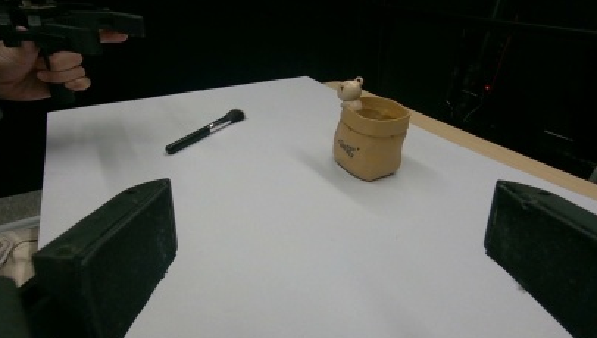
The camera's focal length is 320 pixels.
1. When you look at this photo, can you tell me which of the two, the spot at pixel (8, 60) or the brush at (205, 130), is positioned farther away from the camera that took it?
The brush at (205, 130).
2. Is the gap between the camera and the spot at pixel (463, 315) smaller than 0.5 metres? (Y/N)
Y.
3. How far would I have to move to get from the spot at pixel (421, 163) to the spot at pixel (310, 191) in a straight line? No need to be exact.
~16 centimetres.
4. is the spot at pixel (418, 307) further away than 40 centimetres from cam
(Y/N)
N.
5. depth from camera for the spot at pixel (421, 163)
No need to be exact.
~40 centimetres.
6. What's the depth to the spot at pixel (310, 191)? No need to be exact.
~34 centimetres.
